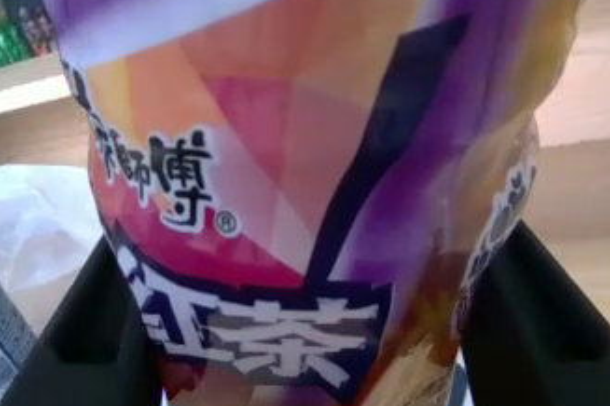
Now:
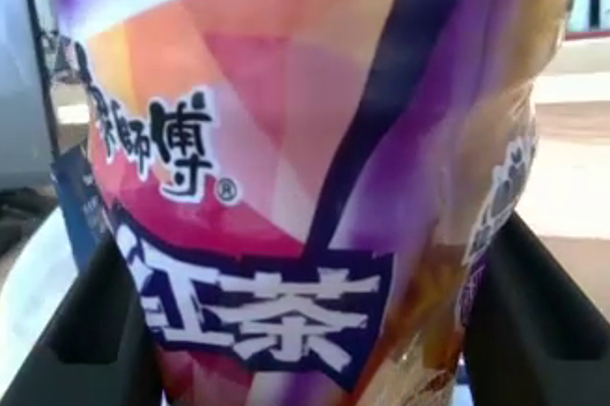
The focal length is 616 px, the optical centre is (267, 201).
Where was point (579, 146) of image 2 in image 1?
hidden
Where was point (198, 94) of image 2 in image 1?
moved
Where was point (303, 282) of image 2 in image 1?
moved
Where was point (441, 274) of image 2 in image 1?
on the gripper
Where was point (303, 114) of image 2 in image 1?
moved
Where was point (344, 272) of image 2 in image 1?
moved
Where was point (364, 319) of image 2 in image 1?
on the gripper
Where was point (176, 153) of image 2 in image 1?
moved
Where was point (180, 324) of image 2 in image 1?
on the gripper
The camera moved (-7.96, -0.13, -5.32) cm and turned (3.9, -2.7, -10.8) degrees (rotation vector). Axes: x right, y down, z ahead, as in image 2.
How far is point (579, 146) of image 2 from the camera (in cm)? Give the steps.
Same point in image 1: hidden, so can't triangulate
Estimated depth ≈ 52.8 cm
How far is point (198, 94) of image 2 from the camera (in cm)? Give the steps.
Same point in image 1: it moved, so can't triangulate
Estimated depth ≈ 6.2 cm
